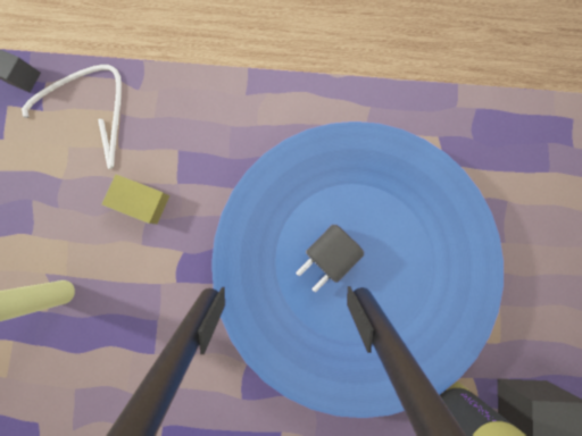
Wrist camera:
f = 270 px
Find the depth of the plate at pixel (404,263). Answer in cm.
24.4 cm.
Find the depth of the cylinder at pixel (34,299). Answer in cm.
20.2 cm.
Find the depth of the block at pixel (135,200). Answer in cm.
23.3 cm.
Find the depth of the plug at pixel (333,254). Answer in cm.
22.0 cm.
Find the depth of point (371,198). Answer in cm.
24.9 cm.
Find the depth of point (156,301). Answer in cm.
24.1 cm.
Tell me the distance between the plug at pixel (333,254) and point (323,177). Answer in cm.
7.1 cm.
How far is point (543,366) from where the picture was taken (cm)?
24.3 cm.
